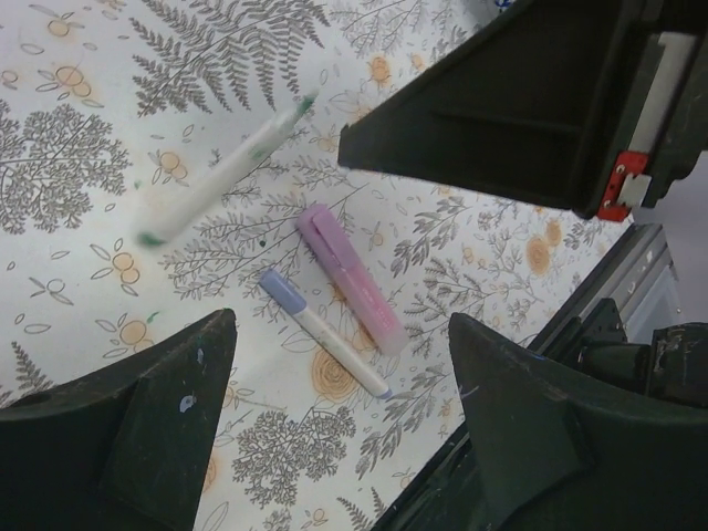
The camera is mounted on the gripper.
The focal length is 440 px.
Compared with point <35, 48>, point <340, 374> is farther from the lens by 8.3 centimetres.
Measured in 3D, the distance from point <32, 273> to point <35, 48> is 11.0 centimetres.
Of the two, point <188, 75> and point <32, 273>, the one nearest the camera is point <32, 273>.
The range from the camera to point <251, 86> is 27.1 centimetres.
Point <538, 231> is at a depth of 43.9 centimetres.
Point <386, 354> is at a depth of 30.6 centimetres.
